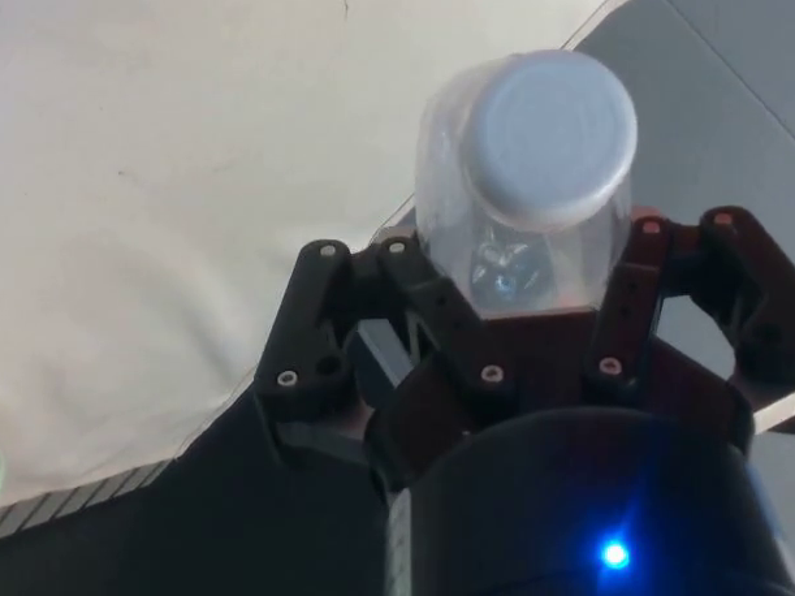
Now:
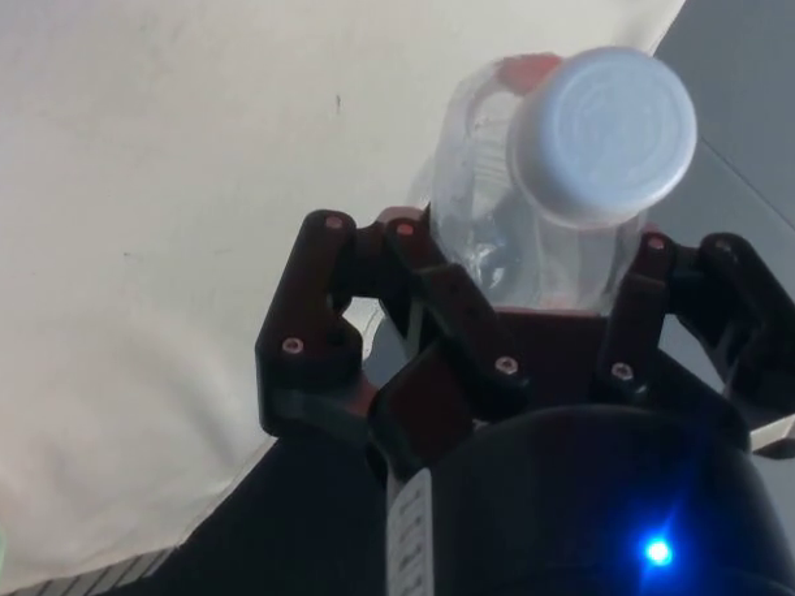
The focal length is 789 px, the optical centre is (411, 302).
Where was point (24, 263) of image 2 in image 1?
[15, 181]
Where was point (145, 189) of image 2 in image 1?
[141, 102]
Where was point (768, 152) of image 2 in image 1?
[780, 65]
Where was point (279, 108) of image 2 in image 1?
[285, 15]
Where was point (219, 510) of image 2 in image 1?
[216, 424]
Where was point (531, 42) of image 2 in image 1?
out of view
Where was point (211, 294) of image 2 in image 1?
[210, 213]
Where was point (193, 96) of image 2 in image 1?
[193, 1]
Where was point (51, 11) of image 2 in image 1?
out of view
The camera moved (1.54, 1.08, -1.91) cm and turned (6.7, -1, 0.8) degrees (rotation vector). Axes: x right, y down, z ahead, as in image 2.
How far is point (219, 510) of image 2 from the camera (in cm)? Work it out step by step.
In image 1: (216, 424)
Lens distortion: small
Without the rotation = (216, 424) rotated by (-6.7, 1, -0.8) degrees = (228, 523)
Shift in y = 523 - 510 = 13 px
Pixels from centre = 523 - 302 = 221 px
Depth = (focal length * move down - pixels from centre * move ahead) / shift = (789 * 1.08 - 221 * (-1.91)) / 13 = (852.12 - (-422.11)) / 13 = 1274.23 / 13 = 98.0 cm
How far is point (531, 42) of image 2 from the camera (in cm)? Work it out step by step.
In image 1: out of view, so can't triangulate
Estimated depth: about 57.2 cm
